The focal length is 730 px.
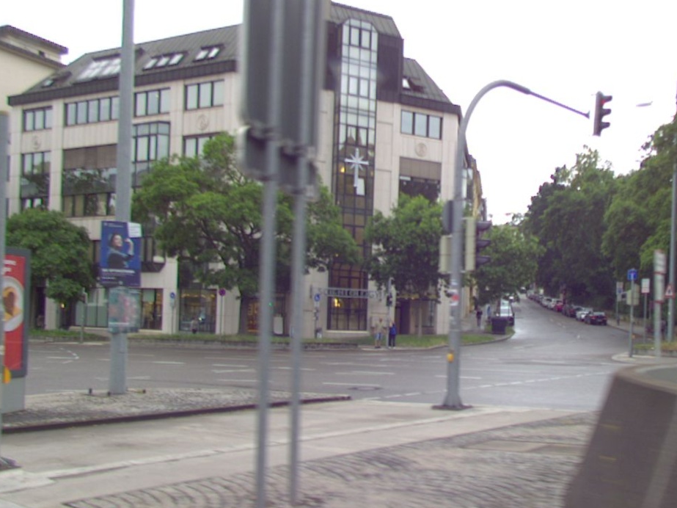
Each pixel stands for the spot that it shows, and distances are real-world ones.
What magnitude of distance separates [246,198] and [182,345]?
343 inches

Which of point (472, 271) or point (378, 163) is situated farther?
point (378, 163)

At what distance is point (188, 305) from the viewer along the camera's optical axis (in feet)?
198

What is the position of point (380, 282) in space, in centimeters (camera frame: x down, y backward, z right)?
(178, -4766, 277)

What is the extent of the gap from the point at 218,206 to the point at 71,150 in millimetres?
25367

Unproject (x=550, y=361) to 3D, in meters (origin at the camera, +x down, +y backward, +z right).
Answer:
(4.23, -28.99, 8.65)

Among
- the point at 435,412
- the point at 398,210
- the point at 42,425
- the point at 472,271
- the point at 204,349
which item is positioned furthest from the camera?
the point at 398,210

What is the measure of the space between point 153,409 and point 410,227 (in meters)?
35.1

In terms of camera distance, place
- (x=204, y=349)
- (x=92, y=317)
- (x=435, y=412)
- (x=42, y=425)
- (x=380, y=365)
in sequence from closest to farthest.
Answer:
(x=42, y=425) < (x=435, y=412) < (x=380, y=365) < (x=204, y=349) < (x=92, y=317)

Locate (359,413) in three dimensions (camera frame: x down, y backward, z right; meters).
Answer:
(2.54, -11.86, 0.35)

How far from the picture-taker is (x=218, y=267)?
50828mm

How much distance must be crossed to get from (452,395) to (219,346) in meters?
26.3

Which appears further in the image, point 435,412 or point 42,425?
point 435,412

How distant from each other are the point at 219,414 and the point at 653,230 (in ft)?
154

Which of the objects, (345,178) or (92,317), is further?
(92,317)

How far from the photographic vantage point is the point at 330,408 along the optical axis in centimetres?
1260

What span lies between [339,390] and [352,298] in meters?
39.6

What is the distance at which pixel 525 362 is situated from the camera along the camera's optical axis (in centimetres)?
2768

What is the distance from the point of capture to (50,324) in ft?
195

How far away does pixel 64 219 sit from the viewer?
177 ft

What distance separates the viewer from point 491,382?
18484 mm

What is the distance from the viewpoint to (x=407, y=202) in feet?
163

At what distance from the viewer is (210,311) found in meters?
53.9
